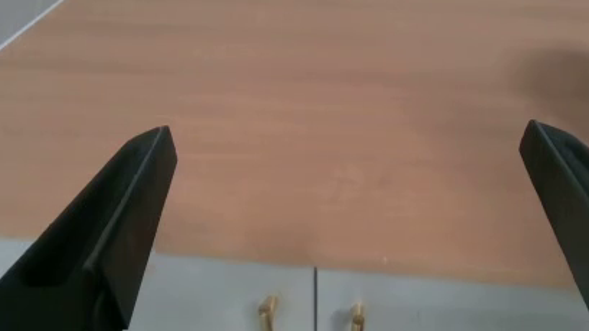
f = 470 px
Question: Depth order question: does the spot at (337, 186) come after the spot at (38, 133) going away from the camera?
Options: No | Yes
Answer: No

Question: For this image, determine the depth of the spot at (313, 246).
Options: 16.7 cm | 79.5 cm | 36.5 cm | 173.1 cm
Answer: 36.5 cm

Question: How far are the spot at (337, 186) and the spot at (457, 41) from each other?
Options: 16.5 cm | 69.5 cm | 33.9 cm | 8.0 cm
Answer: 33.9 cm

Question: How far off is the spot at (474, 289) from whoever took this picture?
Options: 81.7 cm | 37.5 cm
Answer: 37.5 cm

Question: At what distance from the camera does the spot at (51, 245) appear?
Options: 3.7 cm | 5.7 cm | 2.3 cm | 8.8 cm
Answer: 8.8 cm

